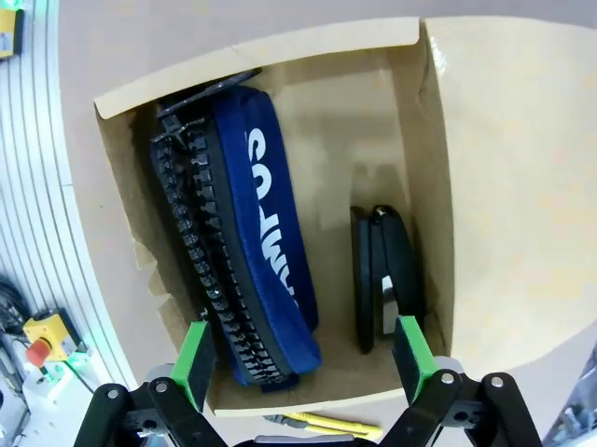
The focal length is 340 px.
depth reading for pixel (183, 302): 22.4 centimeters.
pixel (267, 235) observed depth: 20.4 centimeters.
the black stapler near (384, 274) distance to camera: 26.4 centimeters.
